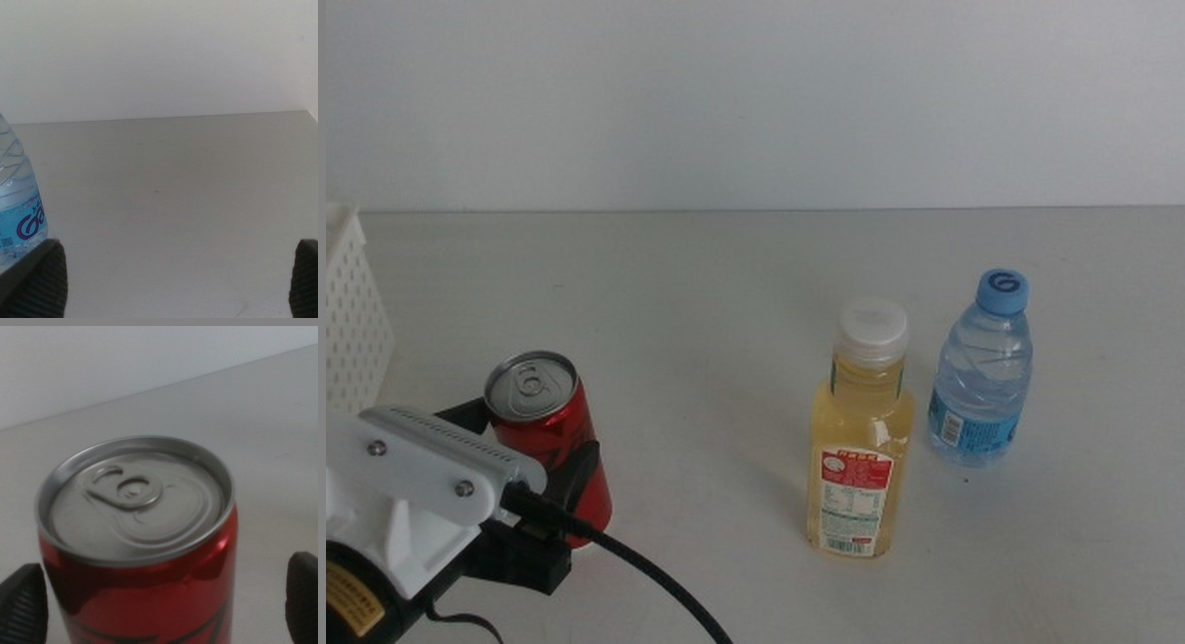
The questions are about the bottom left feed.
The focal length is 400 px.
Question: how far to the can located at (137, 546) from the fingertips
Tell me briefly.
Answer: 2.9cm from the fingertips.

